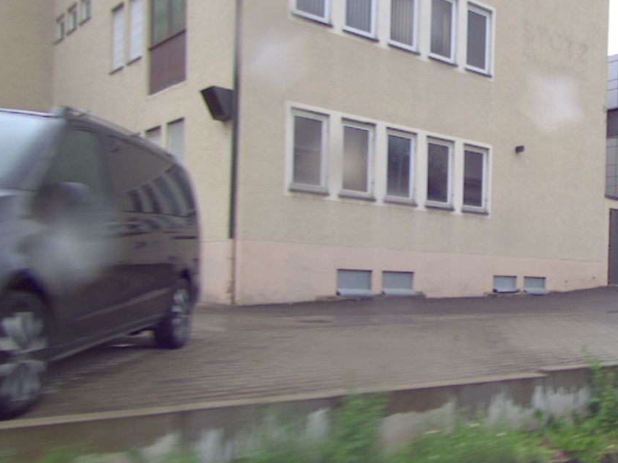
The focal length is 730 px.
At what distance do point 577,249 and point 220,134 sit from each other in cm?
1092

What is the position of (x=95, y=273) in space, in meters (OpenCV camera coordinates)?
(-1.46, 0.29, 5.42)

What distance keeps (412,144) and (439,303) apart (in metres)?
3.78

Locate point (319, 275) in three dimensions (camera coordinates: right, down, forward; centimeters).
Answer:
(25, 90, 1536)

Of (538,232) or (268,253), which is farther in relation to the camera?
(538,232)

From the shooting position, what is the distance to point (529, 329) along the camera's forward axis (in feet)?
32.3

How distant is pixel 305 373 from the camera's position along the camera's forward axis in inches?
227

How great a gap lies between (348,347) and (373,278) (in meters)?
8.67

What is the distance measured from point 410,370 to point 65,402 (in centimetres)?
265

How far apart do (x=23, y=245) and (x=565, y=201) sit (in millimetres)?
18150

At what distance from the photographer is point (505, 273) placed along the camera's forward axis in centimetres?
1858

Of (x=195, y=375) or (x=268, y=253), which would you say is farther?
(x=268, y=253)

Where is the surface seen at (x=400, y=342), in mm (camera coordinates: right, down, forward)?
(1030, 1195, 8082)

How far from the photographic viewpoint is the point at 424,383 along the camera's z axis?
16.0ft

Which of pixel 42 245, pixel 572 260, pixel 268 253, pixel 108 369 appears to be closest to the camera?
pixel 42 245

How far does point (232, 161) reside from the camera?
1476 centimetres

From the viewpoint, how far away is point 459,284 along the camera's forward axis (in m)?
17.7

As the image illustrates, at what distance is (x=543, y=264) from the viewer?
63.9 feet

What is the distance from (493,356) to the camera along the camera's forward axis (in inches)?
277

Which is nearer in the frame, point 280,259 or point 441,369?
point 441,369

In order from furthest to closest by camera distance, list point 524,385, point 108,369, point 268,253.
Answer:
point 268,253, point 108,369, point 524,385

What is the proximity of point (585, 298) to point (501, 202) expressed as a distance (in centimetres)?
321

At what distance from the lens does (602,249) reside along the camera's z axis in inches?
829
